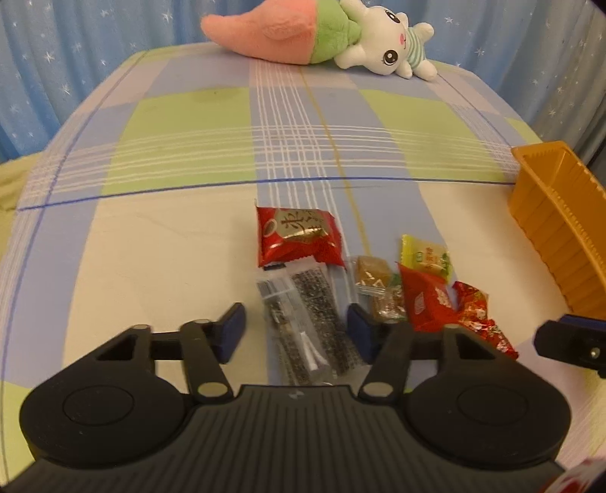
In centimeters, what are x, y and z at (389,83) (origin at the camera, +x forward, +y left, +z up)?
(36.8, -14.3, 23.7)

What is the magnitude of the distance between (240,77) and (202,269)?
0.289 meters

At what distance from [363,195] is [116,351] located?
0.208m

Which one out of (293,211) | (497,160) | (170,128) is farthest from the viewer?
(497,160)

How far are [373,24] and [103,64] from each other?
2.032 ft

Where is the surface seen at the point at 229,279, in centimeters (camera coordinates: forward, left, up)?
(18.2, 4.4, -2.6)

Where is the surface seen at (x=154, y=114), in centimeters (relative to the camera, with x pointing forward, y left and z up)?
(28.3, 16.8, 14.9)

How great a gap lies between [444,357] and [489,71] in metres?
0.947

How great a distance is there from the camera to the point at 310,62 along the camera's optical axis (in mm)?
362

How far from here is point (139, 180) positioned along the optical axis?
22.4 cm

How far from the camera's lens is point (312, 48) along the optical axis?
324 millimetres

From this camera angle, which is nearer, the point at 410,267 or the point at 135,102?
the point at 410,267

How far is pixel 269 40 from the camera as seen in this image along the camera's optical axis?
32.2 centimetres

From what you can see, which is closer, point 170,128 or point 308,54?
point 170,128

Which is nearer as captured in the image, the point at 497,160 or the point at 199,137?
the point at 199,137

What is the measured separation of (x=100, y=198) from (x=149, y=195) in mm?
52

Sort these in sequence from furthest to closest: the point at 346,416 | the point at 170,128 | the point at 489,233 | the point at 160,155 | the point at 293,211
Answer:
the point at 170,128 > the point at 160,155 > the point at 489,233 > the point at 293,211 > the point at 346,416

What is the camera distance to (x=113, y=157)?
0.787 ft

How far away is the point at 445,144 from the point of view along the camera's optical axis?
0.291 m

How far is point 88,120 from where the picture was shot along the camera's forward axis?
0.920 ft

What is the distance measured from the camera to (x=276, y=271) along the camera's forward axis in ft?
0.537

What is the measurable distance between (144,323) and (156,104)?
0.273m

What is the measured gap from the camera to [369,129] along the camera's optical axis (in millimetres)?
286
